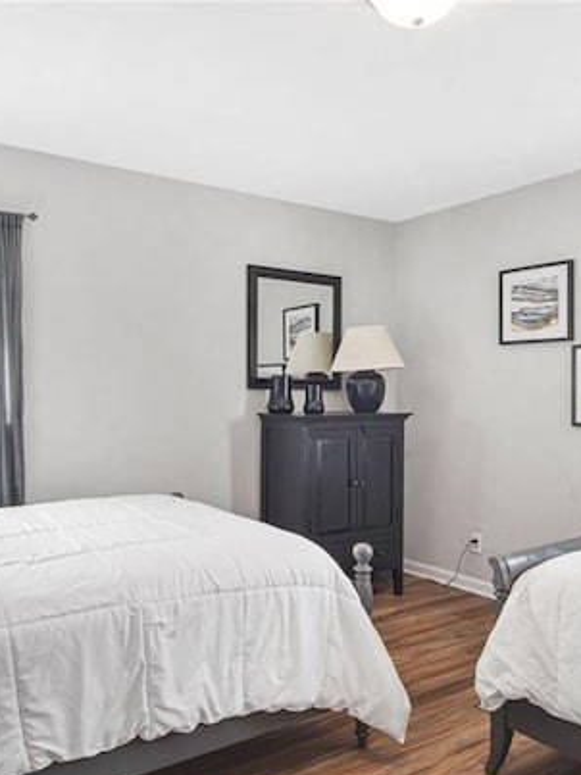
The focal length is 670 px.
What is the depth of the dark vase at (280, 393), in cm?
421.5
